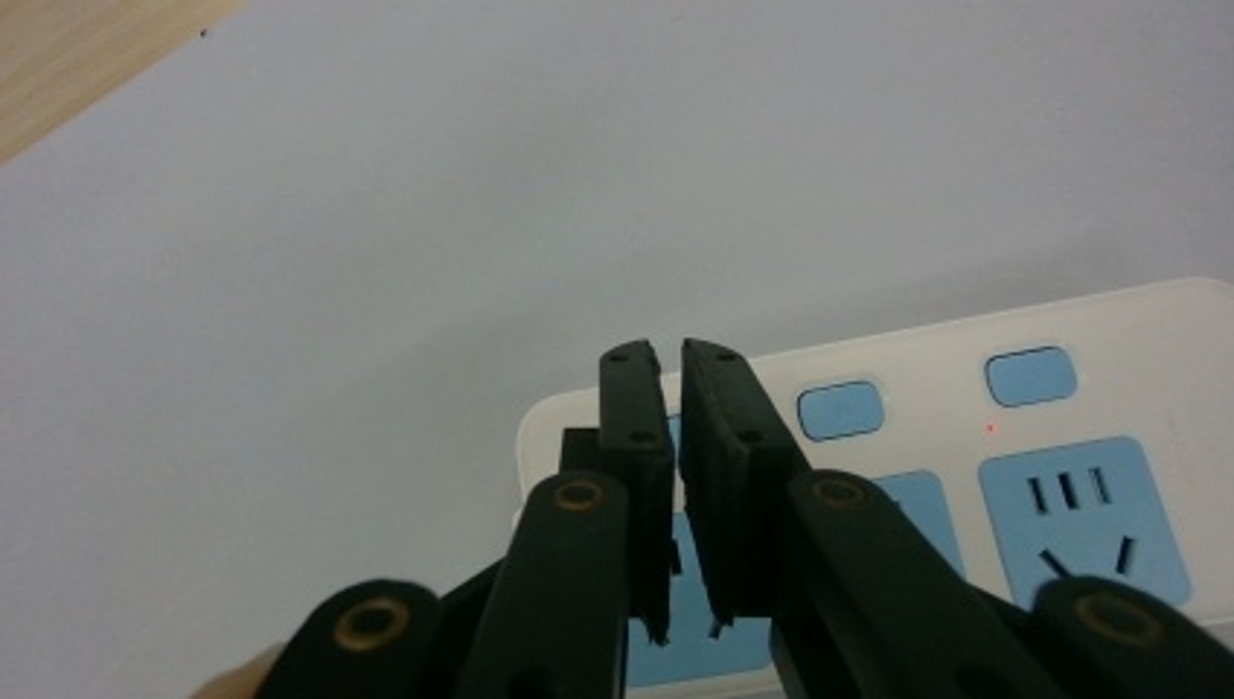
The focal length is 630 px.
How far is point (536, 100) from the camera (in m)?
0.198
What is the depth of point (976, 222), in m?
0.177
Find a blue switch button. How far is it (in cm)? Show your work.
Location: (1031, 377)
Edge pixels: (988, 384), (1071, 370)
Apparent size = sqrt((1071 - 988)**2 + (384 - 370)**2) = 84 px
True size ~ 1.8 cm
Distance from the camera = focal length * true size / apparent size = 630 * 1.8 / 84 = 13.5 cm
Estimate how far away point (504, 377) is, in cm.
18.1
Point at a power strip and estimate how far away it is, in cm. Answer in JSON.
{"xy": [1034, 420], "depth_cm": 13.5}
